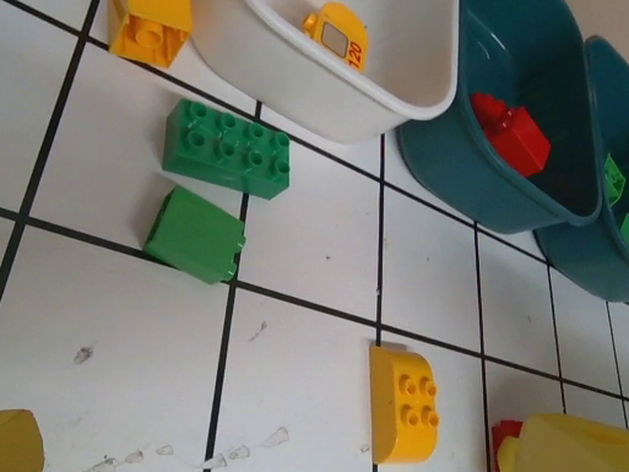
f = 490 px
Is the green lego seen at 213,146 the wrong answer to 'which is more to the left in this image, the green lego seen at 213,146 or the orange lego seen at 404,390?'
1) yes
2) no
2) no
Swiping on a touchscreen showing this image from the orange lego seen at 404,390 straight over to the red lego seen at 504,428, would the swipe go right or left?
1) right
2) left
1) right
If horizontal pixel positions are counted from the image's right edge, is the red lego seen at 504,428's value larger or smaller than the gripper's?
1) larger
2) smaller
2) smaller
